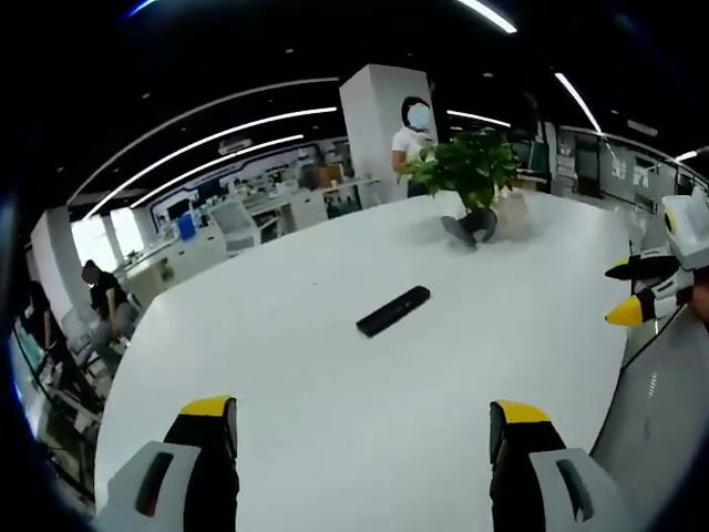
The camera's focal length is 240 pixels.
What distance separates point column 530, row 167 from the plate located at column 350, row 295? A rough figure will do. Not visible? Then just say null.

null

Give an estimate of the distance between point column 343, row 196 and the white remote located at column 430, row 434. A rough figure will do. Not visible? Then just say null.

null

Does point column 359, row 178 lie farther from the camera than point column 219, row 142? Return a boolean.

False

